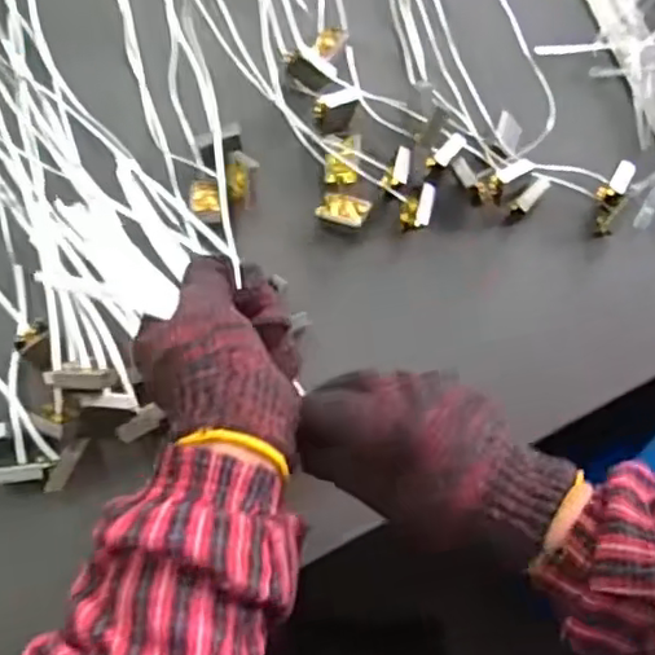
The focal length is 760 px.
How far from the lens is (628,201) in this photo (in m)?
0.578

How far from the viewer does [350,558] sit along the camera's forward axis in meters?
0.678

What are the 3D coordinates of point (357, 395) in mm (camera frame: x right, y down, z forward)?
(17, 35, 387)

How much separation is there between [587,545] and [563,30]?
17.93 inches

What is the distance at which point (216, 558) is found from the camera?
1.069ft

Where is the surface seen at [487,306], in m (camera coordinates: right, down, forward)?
(0.127, -0.016, 0.591)

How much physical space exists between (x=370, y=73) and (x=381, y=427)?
14.00 inches

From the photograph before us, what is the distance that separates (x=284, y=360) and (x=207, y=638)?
5.78 inches

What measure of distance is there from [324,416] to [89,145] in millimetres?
313

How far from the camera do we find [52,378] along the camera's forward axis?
51.0 cm

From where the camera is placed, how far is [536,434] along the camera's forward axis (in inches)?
22.02

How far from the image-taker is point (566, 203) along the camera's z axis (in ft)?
1.977

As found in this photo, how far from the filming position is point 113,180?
570mm

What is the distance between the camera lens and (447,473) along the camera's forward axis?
0.356 meters

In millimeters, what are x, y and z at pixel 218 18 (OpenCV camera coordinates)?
(-74, -213, 542)

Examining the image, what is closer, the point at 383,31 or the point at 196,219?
the point at 196,219

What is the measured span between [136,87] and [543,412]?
392 mm

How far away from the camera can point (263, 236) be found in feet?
1.909

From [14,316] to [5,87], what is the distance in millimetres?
164
